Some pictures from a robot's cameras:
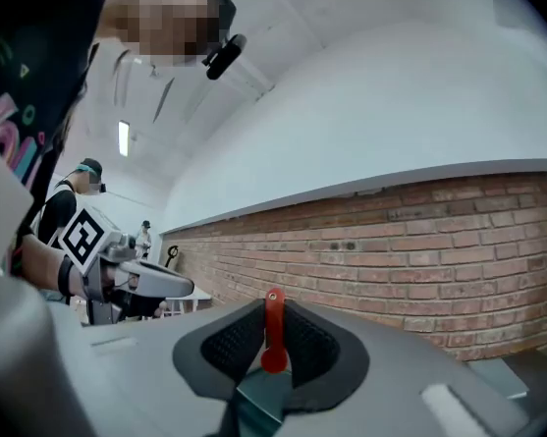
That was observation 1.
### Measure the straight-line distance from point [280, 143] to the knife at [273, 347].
36.9 inches

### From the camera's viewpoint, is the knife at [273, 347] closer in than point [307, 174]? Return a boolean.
true

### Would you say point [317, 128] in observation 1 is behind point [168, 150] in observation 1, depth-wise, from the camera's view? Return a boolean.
false

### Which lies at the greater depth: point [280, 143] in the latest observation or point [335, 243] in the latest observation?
point [280, 143] in the latest observation

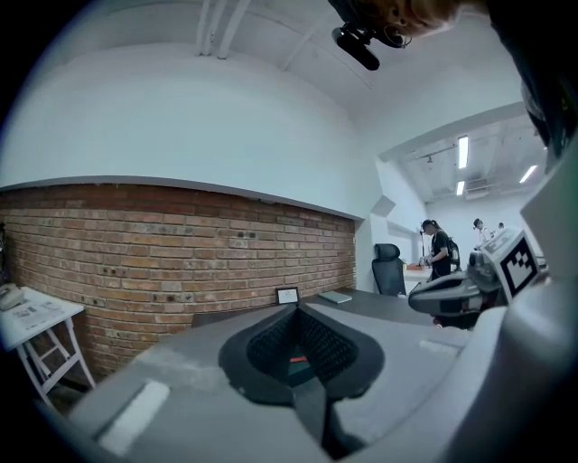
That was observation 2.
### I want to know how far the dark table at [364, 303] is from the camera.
29.2 inches

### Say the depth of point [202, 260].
24.7 inches

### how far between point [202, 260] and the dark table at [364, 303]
38.4 inches

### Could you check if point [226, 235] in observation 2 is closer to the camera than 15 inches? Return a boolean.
false

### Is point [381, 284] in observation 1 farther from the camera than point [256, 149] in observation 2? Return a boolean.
false

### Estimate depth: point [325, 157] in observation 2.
39.6 inches

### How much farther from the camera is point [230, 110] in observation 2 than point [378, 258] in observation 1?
6.6 inches

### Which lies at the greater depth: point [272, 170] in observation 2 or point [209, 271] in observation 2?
point [272, 170] in observation 2

